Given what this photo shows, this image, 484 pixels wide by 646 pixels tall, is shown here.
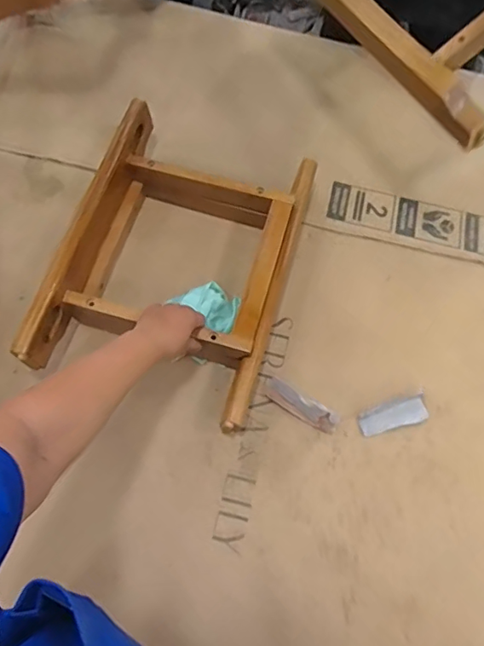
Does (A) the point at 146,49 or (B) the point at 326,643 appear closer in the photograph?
(B) the point at 326,643

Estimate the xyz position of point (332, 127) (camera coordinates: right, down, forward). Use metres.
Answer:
(0.189, -0.407, 1.073)

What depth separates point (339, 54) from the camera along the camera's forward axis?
3.504 feet

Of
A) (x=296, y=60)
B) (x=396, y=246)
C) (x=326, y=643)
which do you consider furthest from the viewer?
(x=296, y=60)

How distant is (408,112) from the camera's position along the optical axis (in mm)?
1018

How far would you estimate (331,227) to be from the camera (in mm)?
954

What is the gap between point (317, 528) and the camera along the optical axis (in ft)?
2.478

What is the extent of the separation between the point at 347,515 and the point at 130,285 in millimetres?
537

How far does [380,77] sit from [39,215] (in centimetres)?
72.3

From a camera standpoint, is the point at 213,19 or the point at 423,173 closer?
the point at 423,173

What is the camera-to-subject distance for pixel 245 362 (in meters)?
0.772

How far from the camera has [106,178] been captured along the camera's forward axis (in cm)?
84.1

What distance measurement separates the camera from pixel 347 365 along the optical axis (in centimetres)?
86.3

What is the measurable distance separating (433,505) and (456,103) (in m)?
0.564

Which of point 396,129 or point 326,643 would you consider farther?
point 396,129

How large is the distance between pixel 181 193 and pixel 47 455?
0.598m

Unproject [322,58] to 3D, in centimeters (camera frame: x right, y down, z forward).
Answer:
(16.8, -55.3, 107.8)

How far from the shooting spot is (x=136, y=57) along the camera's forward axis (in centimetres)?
109.2

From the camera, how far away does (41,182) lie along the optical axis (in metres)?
0.983

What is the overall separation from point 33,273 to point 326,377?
0.564 m

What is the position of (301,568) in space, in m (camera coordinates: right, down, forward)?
(0.085, 0.352, 0.737)

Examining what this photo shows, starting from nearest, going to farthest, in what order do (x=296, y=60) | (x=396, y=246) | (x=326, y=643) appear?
1. (x=326, y=643)
2. (x=396, y=246)
3. (x=296, y=60)

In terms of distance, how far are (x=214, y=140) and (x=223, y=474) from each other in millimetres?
679
